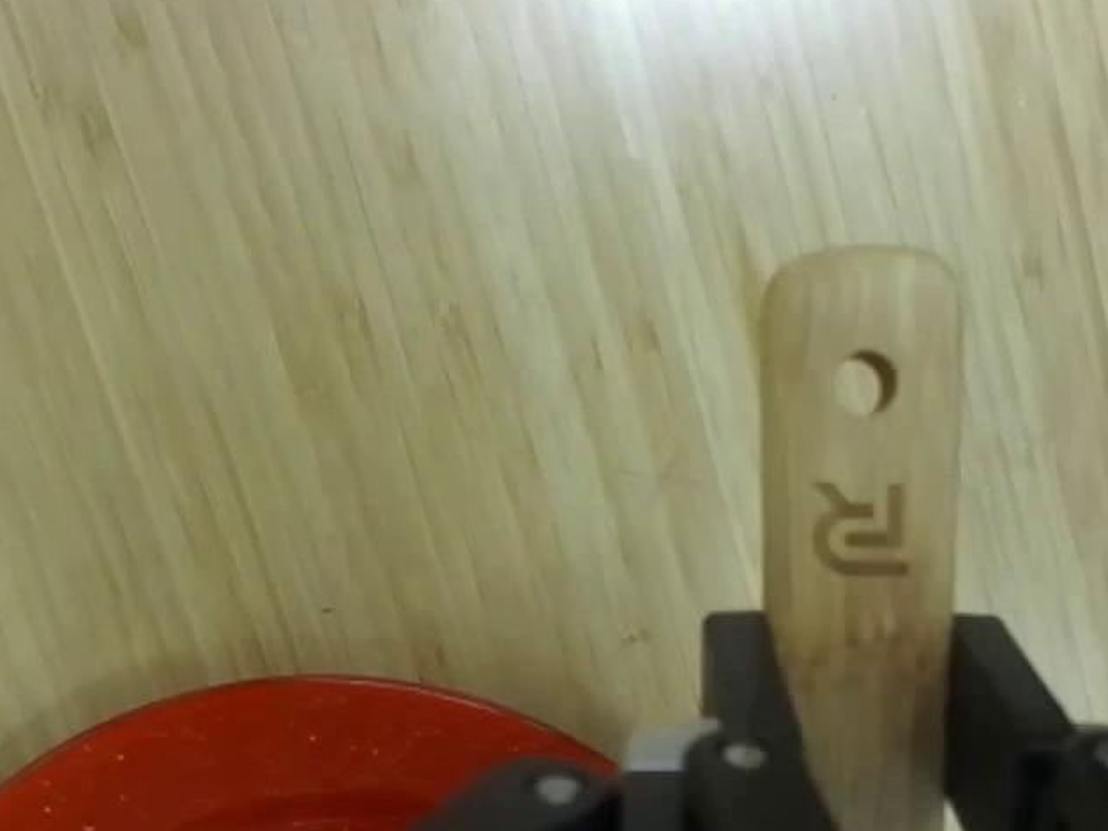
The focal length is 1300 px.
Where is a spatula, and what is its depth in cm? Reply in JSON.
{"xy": [861, 612], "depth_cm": 16.0}
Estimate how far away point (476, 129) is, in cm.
33.2
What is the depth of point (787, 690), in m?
0.144
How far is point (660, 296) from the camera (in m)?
0.341
